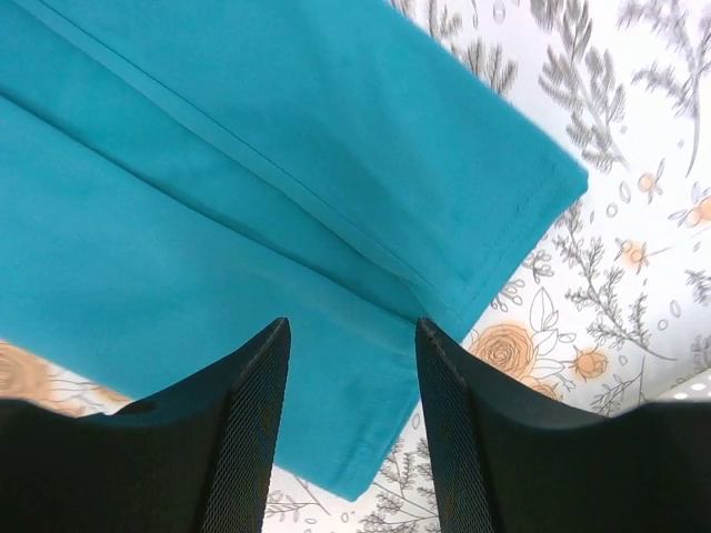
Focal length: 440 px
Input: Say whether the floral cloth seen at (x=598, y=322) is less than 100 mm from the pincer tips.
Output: No.
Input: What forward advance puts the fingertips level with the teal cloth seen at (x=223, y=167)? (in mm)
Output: About 86 mm, forward only.
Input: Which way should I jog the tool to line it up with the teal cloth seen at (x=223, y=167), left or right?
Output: The teal cloth seen at (x=223, y=167)? left.
